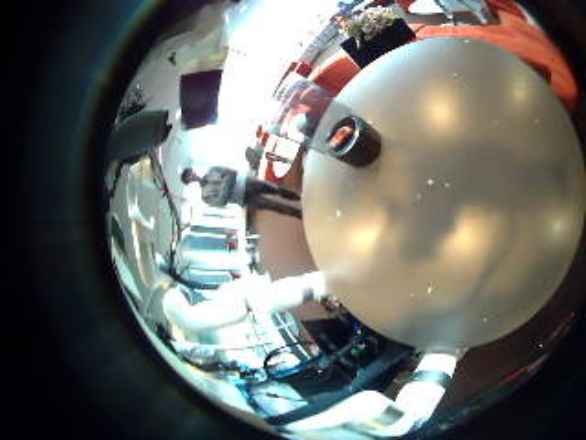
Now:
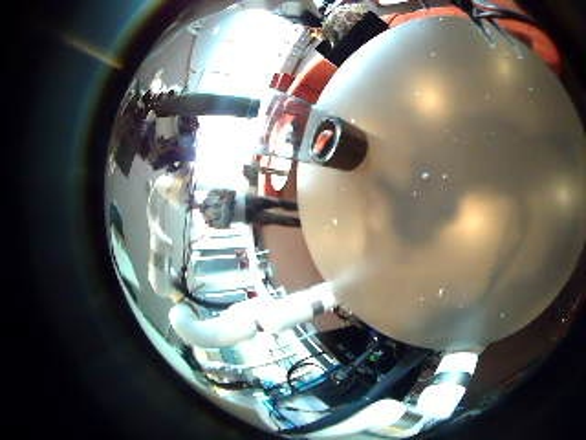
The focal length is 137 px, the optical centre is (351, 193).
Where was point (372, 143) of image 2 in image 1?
[385, 146]
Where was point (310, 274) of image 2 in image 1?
[297, 263]
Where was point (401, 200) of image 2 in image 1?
[405, 202]
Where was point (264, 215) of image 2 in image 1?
[262, 199]
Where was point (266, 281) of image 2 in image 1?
[252, 266]
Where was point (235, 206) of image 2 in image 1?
[235, 186]
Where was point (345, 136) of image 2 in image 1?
[362, 135]
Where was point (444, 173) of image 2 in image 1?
[447, 182]
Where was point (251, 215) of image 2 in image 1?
[248, 198]
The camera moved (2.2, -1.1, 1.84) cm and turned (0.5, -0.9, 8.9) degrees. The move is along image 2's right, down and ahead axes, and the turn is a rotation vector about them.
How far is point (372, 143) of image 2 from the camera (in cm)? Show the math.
Match in image 1: (385, 146)
Lens distortion: small
Without the rotation = (385, 146) rotated by (-0.5, 0.9, -8.9) degrees = (380, 142)
Disparity in x = 380 − 372 = 8 px, too small to triangulate
Depth ≈ 30.8 cm
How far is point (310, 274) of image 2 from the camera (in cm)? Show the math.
Match in image 1: (297, 263)
Lens distortion: too large to triangulate
Depth ≈ 188.6 cm
